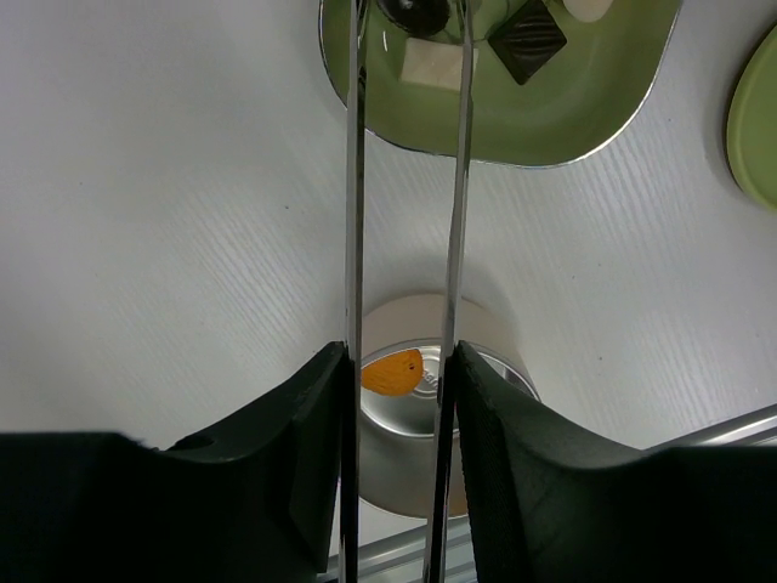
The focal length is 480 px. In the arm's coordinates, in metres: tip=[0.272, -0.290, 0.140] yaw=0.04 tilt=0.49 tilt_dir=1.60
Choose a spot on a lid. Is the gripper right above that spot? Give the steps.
Lid: at (755, 135)
Spot straight below the gripper: (399, 243)
Gap right in the picture ~ 0.175 m
Gap up in the picture ~ 0.057 m
Picture right, in the arm's axes = (cos(yaw), sin(yaw)) = (cos(0.04), sin(0.04)) = (0.999, 0.040)
Picture up, in the arm's axes = (-sin(yaw), cos(yaw)) = (-0.040, 0.999)
Move = gap right * picture right + gap up * picture up = 0.175 * (0.999, 0.040) + 0.057 * (-0.040, 0.999) = (0.173, 0.064) m
New position = tip + move = (0.272, -0.290) + (0.173, 0.064) = (0.445, -0.226) m
Length of the move = sqrt(0.173**2 + 0.064**2) = 0.184 m
Lined up (within 0.02 m)? 0.184 >= 0.02, so no
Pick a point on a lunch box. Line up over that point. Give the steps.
Lunch box: at (395, 425)
Spot straight below the gripper: (399, 243)
Gap right in the picture ~ -0.005 m
Gap up in the picture ~ -0.123 m
Picture right, in the arm's axes = (cos(yaw), sin(yaw)) = (cos(0.04), sin(0.04)) = (0.999, 0.040)
Picture up, in the arm's axes = (-sin(yaw), cos(yaw)) = (-0.040, 0.999)
Move = gap right * picture right + gap up * picture up = -0.005 * (0.999, 0.040) + (-0.123) * (-0.040, 0.999) = (0.000, -0.123) m
New position = tip + move = (0.272, -0.290) + (0.000, -0.123) = (0.272, -0.413) m
Length of the move = sqrt(0.000**2 + (-0.123)**2) = 0.123 m
Already lined up (within 0.02 m)? 0.123 >= 0.02, so no
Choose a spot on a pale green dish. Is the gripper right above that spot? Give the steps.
Pale green dish: at (571, 109)
Spot straight below the gripper: (399, 243)
Gap right in the picture ~ 0.082 m
Gap up in the picture ~ 0.070 m
Picture right, in the arm's axes = (cos(yaw), sin(yaw)) = (cos(0.04), sin(0.04)) = (0.999, 0.040)
Picture up, in the arm's axes = (-sin(yaw), cos(yaw)) = (-0.040, 0.999)
Move = gap right * picture right + gap up * picture up = 0.082 * (0.999, 0.040) + 0.070 * (-0.040, 0.999) = (0.079, 0.073) m
New position = tip + move = (0.272, -0.290) + (0.079, 0.073) = (0.351, -0.217) m
Length of the move = sqrt(0.079**2 + 0.073**2) = 0.108 m
Lined up (within 0.02 m)? 0.108 >= 0.02, so no
